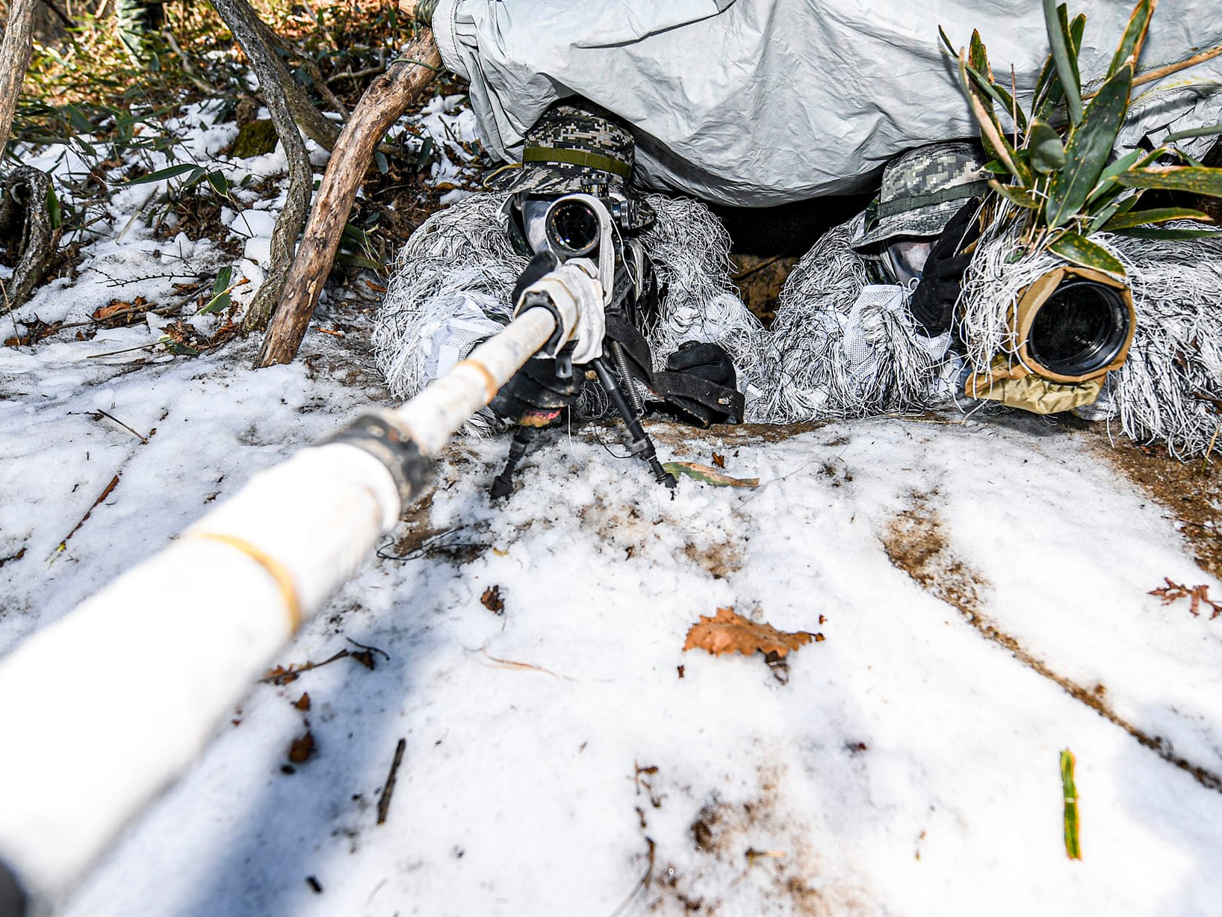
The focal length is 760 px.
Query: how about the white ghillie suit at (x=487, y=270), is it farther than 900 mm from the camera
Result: Yes.
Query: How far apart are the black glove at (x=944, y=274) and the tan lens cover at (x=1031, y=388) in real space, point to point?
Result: 205 mm.
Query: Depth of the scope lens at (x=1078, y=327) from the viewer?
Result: 958 mm.
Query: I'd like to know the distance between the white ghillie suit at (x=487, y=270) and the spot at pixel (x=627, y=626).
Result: 697 mm.
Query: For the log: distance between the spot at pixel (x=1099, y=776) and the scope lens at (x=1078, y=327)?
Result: 554 mm.
